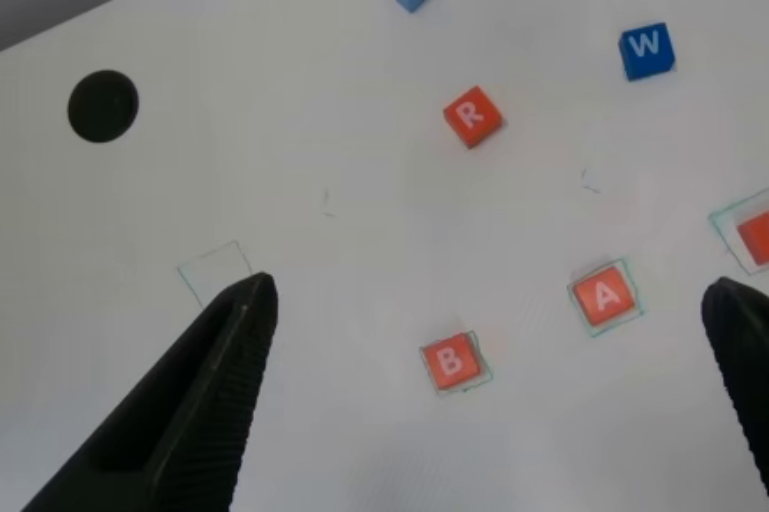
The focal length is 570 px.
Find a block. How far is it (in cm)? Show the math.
Position in the image: (474, 117)
Edge pixels: (454, 131), (491, 103)
Apparent span = sqrt((491 - 454)^2 + (131 - 103)^2) = 46 px
Actual span ≈ 3.1 cm
Distance = focal length * actual span / apparent span = 570 * 3.1 / 46 = 38.4 cm
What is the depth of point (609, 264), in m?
0.387
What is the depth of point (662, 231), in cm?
38.6
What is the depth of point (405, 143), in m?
0.411
